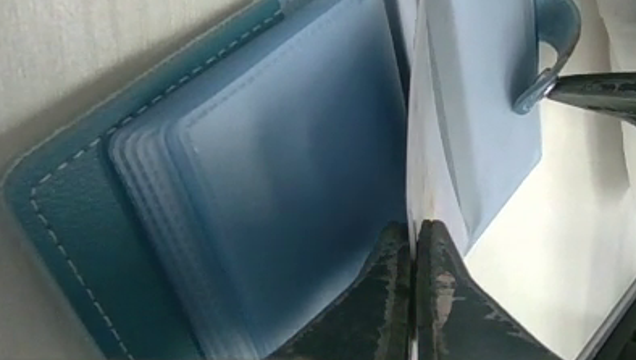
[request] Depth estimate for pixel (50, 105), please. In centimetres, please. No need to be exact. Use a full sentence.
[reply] Pixel (50, 105) has a depth from the camera of 10 centimetres.
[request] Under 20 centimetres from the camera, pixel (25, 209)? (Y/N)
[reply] Y
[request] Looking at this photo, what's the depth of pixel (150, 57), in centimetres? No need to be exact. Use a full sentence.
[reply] Pixel (150, 57) sits 11 centimetres from the camera.
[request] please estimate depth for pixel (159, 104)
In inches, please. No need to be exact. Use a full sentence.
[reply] The distance from the camera to pixel (159, 104) is 4 inches.
